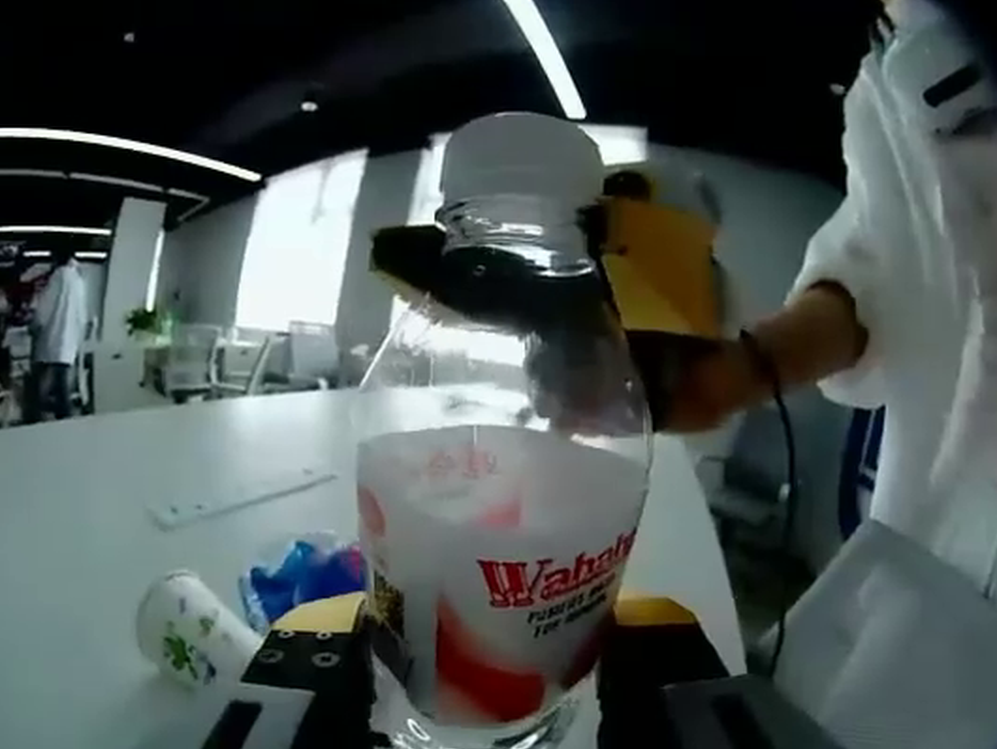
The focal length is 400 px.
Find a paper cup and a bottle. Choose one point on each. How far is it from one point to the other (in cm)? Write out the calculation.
Paper cup: pixel (190, 635), depth ≈ 16.1 cm
Bottle: pixel (503, 426), depth ≈ 6.8 cm
Offset in the image plane ≈ 20.2 cm
Depth offset = 16.1 − 6.8 = 9.3 cm
Distance = √(offset in the image plane² + depth offset²) = √(20.2² + 9.3²) = 22.2 cm
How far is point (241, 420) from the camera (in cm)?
78.1
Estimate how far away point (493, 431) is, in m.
0.07
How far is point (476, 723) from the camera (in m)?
0.08
